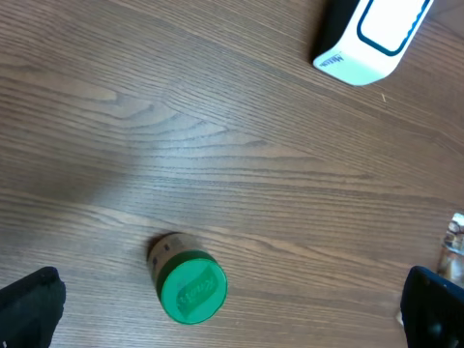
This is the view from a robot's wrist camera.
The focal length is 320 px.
Prompt: Report the distance the green-lidded bottle lies ahead of the fingertips along the gripper's heading. (Unit: cm) Roughly is fine.
Response: ~15 centimetres

Prompt: does the gripper need to shift left to line up with the green-lidded bottle
Write 1 for yes and 0 for no.
Response: 1

